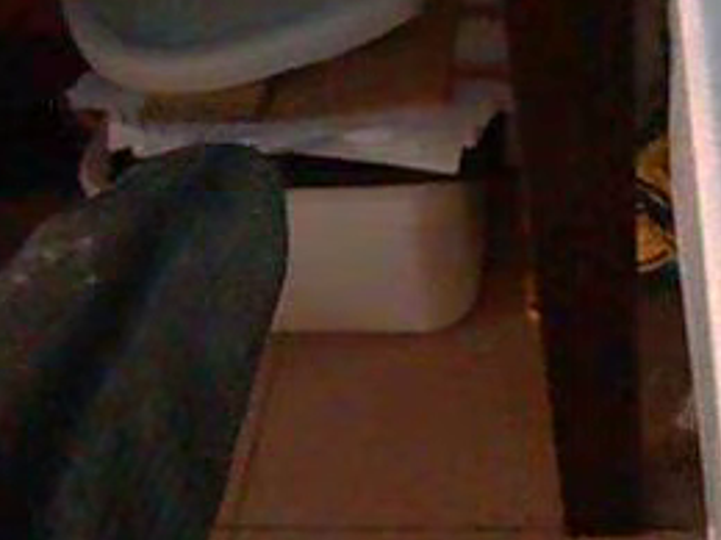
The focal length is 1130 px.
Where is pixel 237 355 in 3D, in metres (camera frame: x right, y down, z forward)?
(-0.009, 0.007, 0.094)

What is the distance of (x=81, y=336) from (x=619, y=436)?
2.495ft

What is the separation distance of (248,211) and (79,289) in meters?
0.02

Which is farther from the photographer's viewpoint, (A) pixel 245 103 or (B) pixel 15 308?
(A) pixel 245 103

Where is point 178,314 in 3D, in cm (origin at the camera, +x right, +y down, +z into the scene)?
(-1.2, 0.3, 8.2)

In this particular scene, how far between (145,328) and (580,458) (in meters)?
0.78

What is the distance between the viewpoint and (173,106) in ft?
2.95

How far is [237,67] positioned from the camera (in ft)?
2.82

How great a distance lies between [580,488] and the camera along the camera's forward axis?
0.84 meters

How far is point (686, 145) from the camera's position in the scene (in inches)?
6.73

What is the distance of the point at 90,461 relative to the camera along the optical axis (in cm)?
7.0

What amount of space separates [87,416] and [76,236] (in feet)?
0.05

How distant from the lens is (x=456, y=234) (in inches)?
35.74

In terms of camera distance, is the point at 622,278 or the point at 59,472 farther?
the point at 622,278

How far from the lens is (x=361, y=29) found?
847mm

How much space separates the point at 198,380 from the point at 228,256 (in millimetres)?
11

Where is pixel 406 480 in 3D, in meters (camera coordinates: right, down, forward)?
(0.037, 0.158, 0.874)

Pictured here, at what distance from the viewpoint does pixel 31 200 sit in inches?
41.64

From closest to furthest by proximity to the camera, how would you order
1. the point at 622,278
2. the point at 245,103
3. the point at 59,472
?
the point at 59,472 < the point at 622,278 < the point at 245,103

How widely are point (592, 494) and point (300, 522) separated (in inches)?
8.54

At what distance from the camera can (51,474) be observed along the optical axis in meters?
0.07

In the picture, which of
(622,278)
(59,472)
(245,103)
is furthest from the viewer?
(245,103)

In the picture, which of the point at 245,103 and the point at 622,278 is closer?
the point at 622,278
